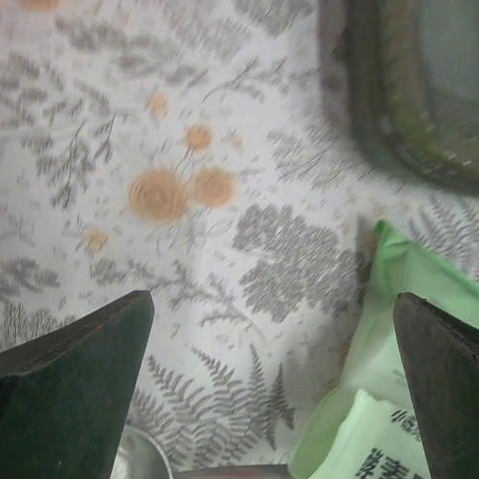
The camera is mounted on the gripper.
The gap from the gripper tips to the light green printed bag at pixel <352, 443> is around 17.1 centimeters.
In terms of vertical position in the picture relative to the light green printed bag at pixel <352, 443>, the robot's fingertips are further up.
